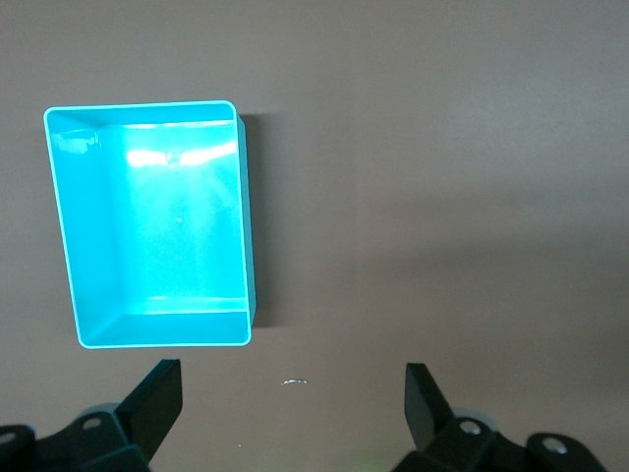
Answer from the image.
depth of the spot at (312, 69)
Looks like 55.2 centimeters.
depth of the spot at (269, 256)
Looks like 60.3 centimeters.
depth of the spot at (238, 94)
Looks like 55.9 centimeters.
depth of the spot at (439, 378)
Looks like 64.0 centimeters.
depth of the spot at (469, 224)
Looks like 59.2 centimeters.
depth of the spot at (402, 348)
Looks like 63.1 centimeters.
